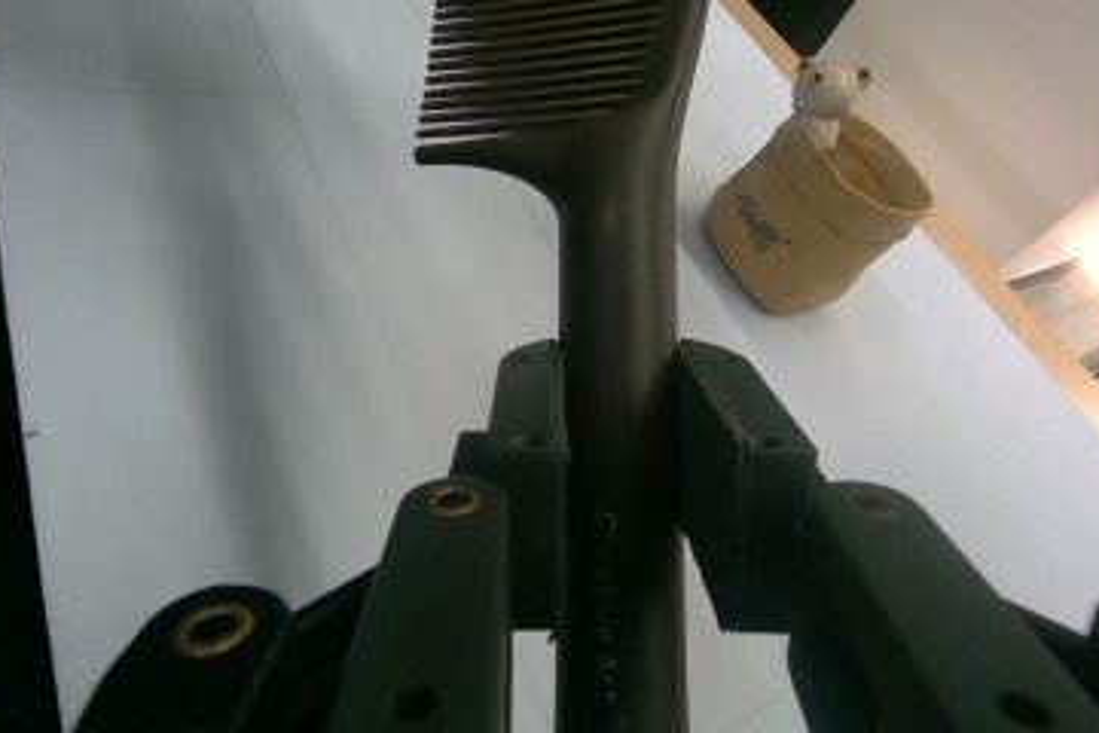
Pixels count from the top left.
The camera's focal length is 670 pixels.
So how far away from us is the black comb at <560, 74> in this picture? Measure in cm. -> 9.8cm
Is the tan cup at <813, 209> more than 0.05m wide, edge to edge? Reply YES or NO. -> YES
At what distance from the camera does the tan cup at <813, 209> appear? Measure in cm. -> 29.6cm
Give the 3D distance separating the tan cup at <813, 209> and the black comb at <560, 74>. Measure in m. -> 0.230m
